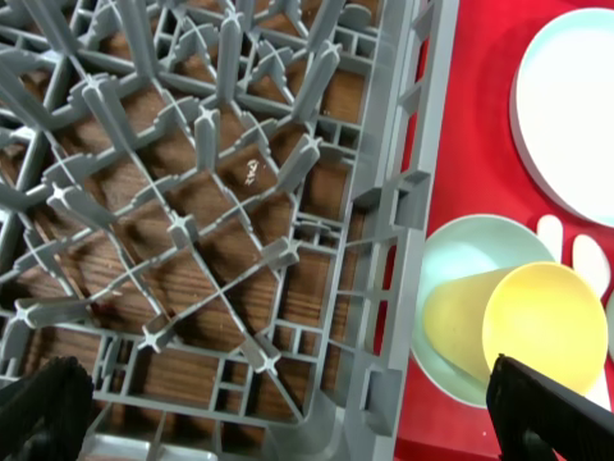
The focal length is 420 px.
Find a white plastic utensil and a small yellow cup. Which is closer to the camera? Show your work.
White plastic utensil: pixel (591, 264), depth ≈ 32.2 cm
Small yellow cup: pixel (523, 313), depth ≈ 24.3 cm
Depths: 24.3 < 32.2
Closer: small yellow cup
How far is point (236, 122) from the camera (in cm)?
28.5
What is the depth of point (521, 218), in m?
0.322
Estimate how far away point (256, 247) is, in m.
0.282
